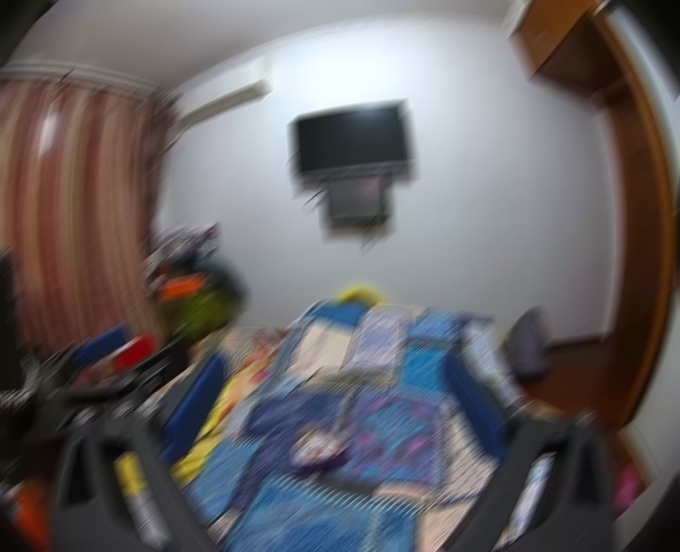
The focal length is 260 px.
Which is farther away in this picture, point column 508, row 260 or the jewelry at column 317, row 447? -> point column 508, row 260
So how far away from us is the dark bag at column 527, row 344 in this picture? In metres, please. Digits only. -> 1.23
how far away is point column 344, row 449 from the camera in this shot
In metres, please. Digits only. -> 0.37
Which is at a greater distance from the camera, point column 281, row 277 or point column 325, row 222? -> point column 281, row 277
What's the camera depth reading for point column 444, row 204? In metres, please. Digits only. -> 1.45
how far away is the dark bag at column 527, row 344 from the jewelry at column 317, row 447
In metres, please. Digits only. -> 1.47
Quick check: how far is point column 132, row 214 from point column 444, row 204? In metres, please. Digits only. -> 2.26
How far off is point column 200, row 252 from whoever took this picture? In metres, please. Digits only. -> 1.73
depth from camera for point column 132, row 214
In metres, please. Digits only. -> 1.57
